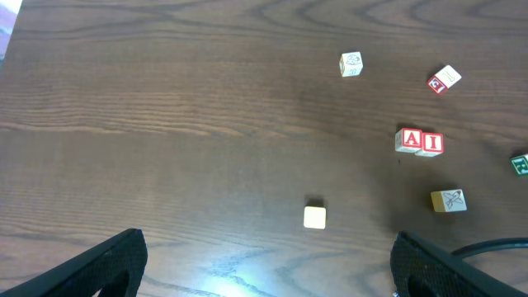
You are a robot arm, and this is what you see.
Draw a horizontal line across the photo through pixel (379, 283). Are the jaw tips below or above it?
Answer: above
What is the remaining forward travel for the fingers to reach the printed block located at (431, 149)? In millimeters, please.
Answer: about 288 mm
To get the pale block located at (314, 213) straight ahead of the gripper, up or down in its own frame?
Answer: down
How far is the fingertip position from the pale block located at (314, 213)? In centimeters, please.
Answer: about 31.3 cm
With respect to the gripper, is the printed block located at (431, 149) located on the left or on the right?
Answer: right
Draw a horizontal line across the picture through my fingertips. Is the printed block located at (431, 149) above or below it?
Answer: above
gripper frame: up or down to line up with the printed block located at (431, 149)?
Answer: down
